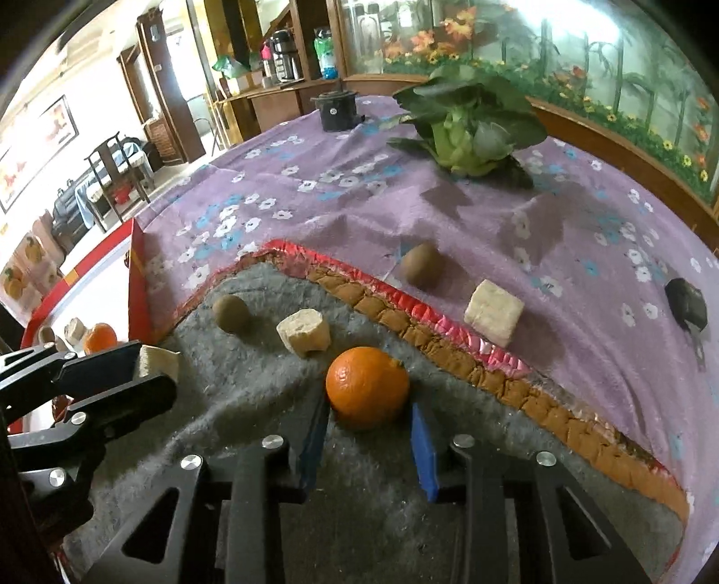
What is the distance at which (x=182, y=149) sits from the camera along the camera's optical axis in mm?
2525

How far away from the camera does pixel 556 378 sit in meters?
0.120

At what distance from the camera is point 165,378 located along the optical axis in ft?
0.311

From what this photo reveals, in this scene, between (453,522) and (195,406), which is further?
(195,406)

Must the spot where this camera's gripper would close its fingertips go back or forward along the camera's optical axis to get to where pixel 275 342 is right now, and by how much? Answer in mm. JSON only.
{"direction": "forward", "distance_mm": 22}

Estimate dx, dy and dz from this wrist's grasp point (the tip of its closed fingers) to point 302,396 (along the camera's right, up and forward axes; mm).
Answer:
(-31, -2, 1)

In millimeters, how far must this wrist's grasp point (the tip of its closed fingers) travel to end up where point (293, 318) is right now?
55

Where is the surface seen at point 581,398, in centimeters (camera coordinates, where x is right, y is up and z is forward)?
(11.6, -4.2, 10.9)

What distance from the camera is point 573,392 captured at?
11.2cm

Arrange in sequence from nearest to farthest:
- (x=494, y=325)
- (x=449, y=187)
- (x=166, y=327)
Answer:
(x=494, y=325)
(x=166, y=327)
(x=449, y=187)

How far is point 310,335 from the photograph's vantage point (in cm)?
13.2

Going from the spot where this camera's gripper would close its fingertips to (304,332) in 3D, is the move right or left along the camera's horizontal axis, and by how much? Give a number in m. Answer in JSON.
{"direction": "left", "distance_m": 0.029}

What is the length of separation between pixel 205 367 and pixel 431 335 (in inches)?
5.23

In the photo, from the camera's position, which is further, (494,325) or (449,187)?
(449,187)

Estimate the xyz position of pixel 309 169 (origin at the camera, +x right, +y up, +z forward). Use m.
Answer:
(-0.062, 0.174, 0.284)

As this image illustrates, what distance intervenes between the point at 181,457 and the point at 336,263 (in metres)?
0.150

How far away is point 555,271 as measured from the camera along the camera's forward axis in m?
0.166

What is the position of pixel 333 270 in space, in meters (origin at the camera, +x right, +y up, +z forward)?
(-0.018, 0.031, 0.169)

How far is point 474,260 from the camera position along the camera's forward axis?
0.492 ft

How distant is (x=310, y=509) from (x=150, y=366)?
97 millimetres

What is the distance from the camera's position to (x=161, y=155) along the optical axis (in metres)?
2.820

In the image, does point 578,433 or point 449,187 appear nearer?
point 578,433

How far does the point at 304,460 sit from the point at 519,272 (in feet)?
0.469

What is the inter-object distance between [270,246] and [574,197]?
31.8cm

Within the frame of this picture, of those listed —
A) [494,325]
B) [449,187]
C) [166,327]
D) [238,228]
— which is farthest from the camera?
[238,228]

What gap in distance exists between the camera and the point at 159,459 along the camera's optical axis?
11.4 cm

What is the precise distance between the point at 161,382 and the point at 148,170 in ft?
12.630
